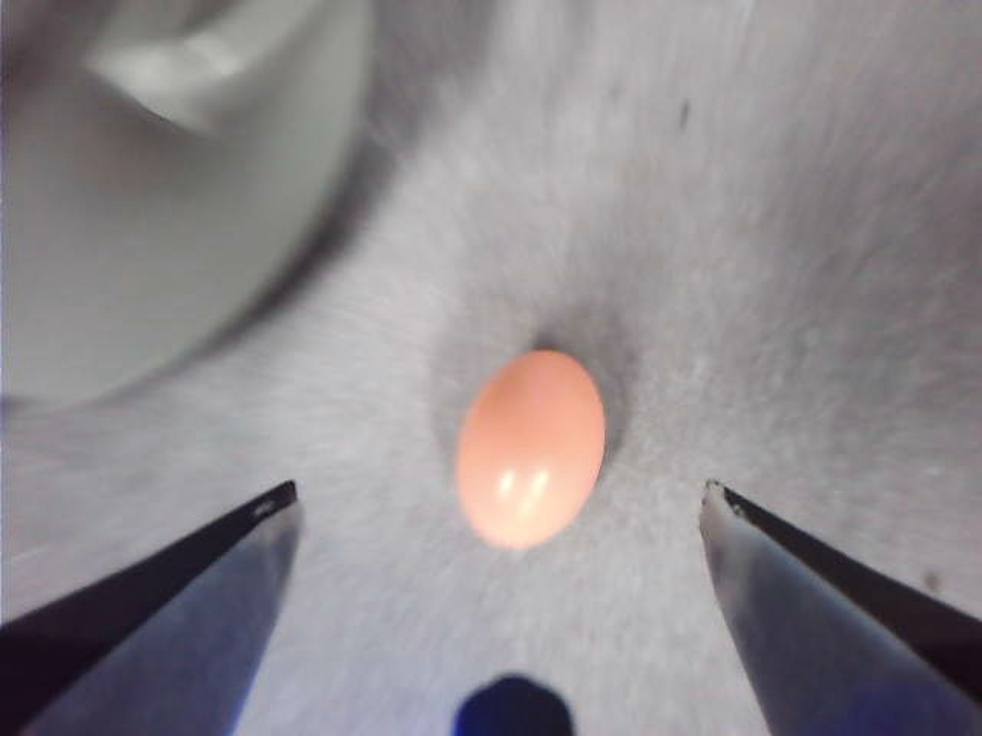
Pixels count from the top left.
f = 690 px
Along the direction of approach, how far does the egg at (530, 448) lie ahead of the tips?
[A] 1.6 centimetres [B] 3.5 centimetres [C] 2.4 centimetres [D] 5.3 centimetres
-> [D]
